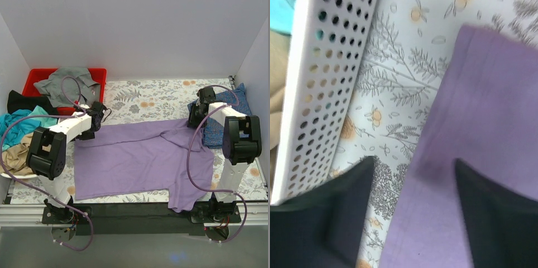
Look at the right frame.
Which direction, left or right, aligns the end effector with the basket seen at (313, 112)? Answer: left
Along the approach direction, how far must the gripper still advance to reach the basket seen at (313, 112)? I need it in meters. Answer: about 0.043 meters
